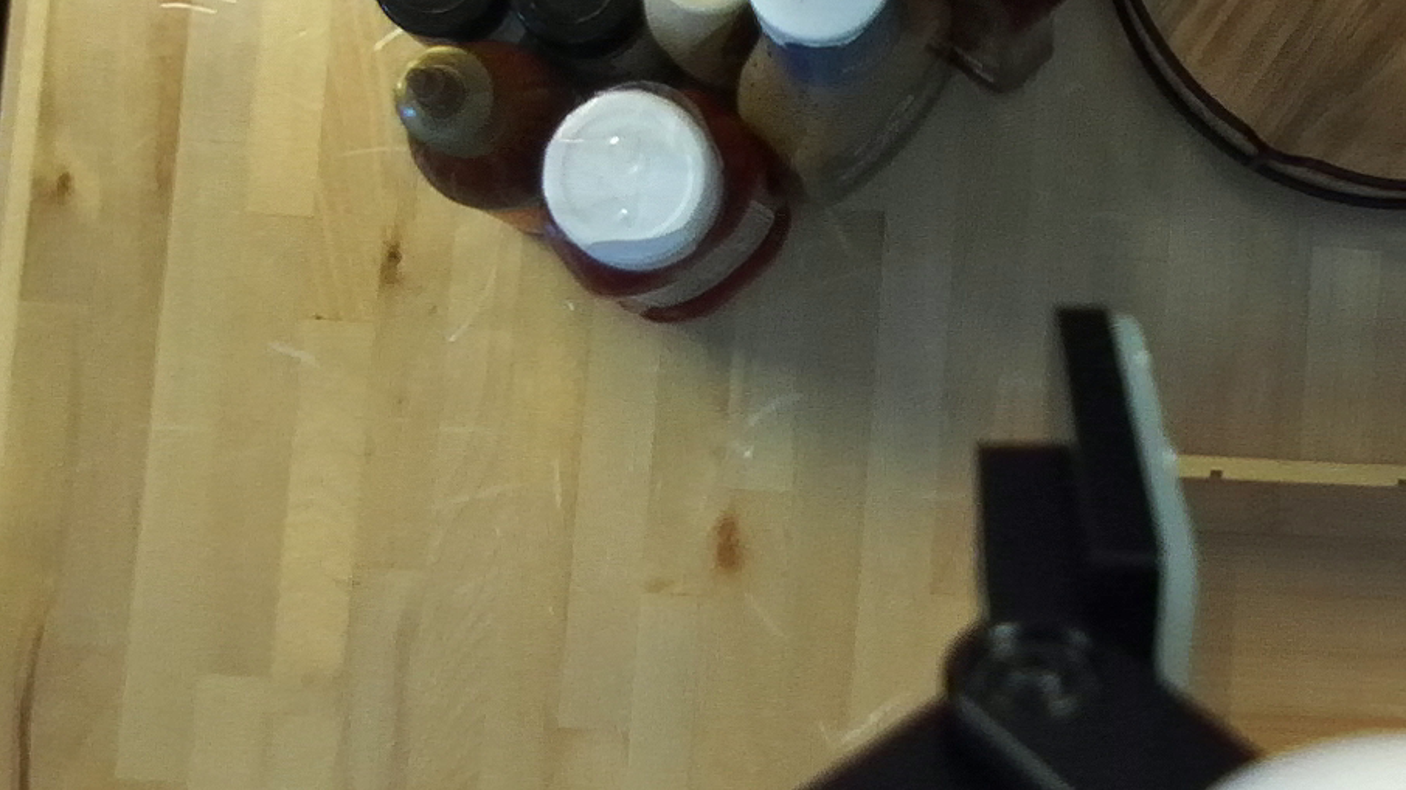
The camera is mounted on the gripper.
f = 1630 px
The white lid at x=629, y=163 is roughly 5 centimetres across.
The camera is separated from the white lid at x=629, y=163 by 49 centimetres.
